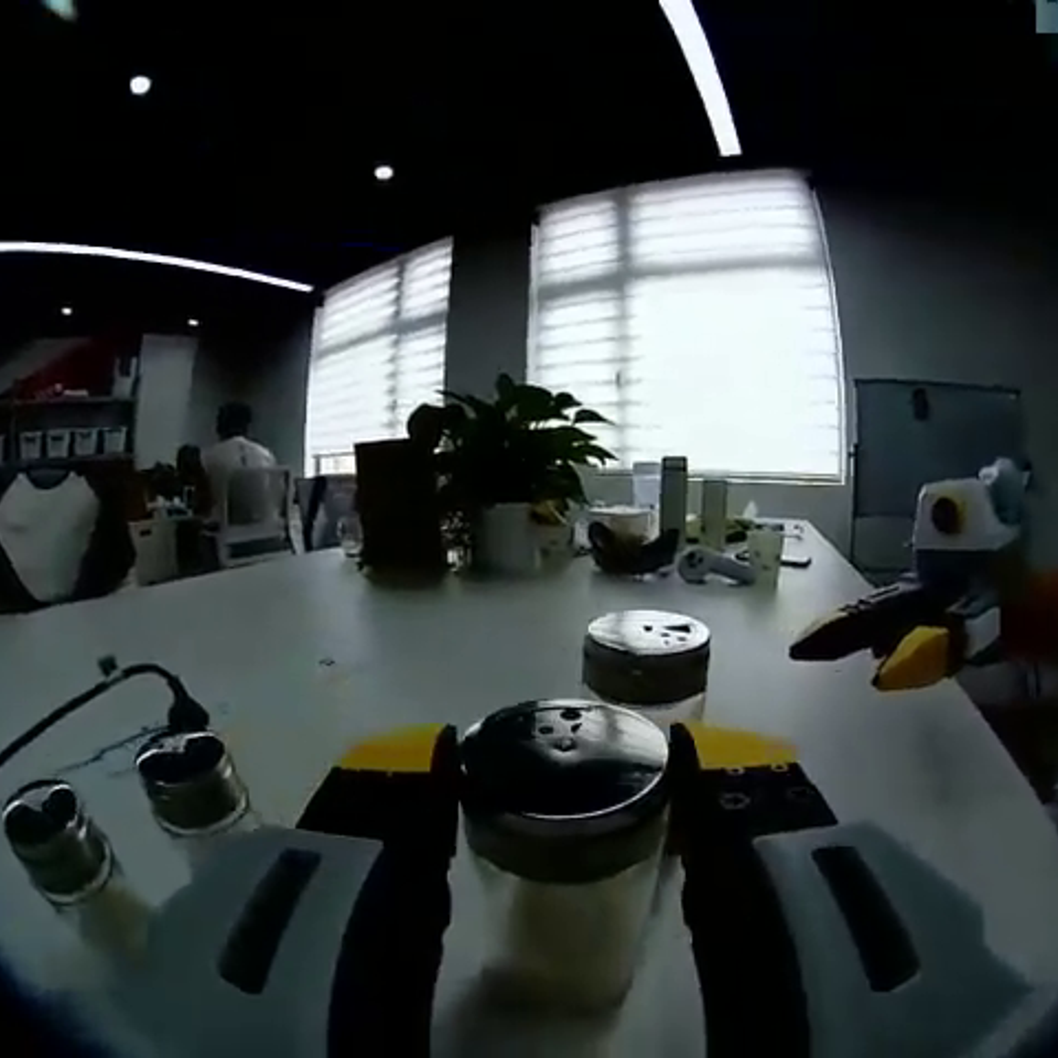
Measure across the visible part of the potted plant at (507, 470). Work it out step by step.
True size ≈ 30.0 cm
Edge pixels: (442, 499), (592, 434)
Apparent size = sqrt((592 - 442)^2 + (499 - 434)^2) = 163 px
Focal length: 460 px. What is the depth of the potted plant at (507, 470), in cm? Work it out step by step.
Distance = focal length * true size / apparent size = 460 * 30.0 / 163 = 84.7 cm
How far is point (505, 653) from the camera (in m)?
0.467
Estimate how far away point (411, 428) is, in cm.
85.7
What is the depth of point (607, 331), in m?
2.460
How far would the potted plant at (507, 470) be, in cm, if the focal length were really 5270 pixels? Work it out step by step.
Distance = focal length * true size / apparent size = 5270 * 30.0 / 163 = 969.9 cm
